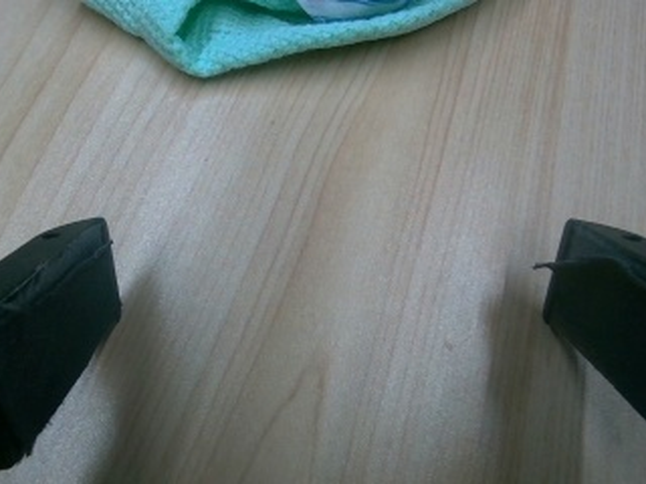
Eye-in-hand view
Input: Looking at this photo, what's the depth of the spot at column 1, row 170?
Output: The camera sees the spot at column 1, row 170 at a depth of 10.5 cm.
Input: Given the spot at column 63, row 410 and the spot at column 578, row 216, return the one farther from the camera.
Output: Of the spot at column 63, row 410 and the spot at column 578, row 216, the one sitting further away is the spot at column 578, row 216.
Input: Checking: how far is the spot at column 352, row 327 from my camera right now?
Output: From the viewpoint of this photo, the spot at column 352, row 327 is 9.5 cm away.
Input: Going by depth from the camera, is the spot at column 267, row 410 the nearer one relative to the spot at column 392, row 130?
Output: yes
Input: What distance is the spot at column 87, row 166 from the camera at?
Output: The camera depth at the spot at column 87, row 166 is 10.6 cm.
